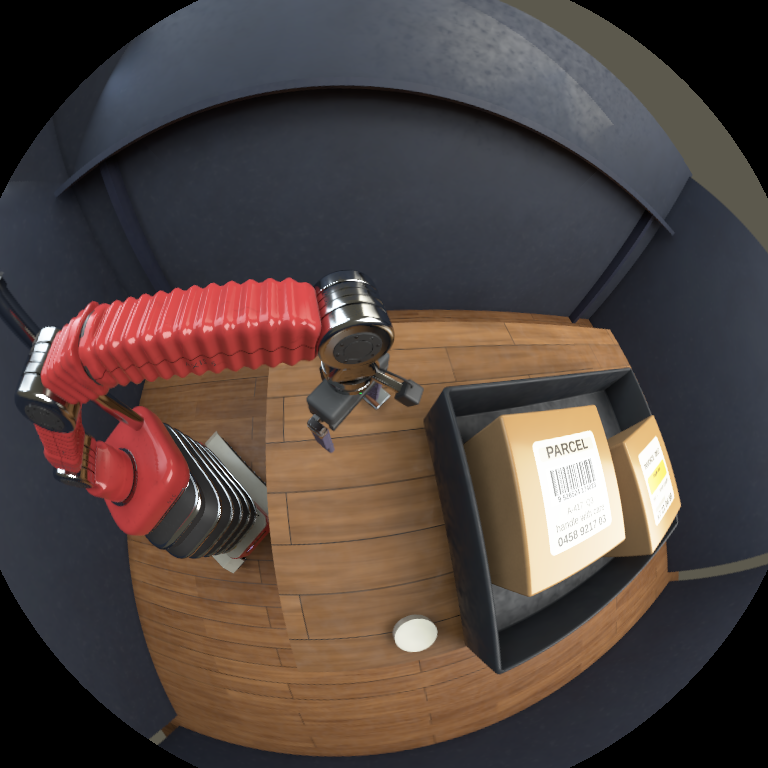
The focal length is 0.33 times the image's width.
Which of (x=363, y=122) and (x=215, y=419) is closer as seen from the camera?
(x=363, y=122)

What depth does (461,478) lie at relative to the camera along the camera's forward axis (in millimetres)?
458

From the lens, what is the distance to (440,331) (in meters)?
0.849

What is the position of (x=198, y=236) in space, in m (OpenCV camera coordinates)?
(-1.074, -0.854, 1.042)

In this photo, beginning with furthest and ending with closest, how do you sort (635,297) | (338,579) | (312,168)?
(635,297) → (312,168) → (338,579)

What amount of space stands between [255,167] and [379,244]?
2.817 feet

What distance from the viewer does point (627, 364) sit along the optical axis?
94.5 cm

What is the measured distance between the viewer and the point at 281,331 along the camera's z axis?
7.58 inches

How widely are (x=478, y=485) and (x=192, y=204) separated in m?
1.756

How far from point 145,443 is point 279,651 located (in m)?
1.308

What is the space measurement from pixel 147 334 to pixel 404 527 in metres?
0.603

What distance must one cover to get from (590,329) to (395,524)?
130.0cm

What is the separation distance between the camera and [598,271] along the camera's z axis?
1673mm

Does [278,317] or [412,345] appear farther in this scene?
[412,345]

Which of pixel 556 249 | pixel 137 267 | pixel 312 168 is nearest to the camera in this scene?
pixel 312 168

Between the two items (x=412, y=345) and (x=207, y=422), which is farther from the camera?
(x=207, y=422)

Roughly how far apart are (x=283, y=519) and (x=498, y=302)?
2186 millimetres

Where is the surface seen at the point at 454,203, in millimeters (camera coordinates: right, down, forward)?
(405, -1038, 1188)

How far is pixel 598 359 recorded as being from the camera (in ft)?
2.997

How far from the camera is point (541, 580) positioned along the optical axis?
0.308 m

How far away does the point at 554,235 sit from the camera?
1.373 meters

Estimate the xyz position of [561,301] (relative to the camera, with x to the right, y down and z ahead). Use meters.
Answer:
(1.768, -0.822, 2.047)

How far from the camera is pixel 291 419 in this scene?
0.645 meters
